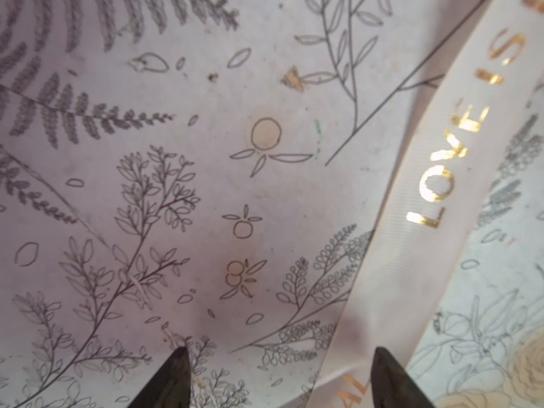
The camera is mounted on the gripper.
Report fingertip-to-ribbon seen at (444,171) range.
About 2.9 inches.
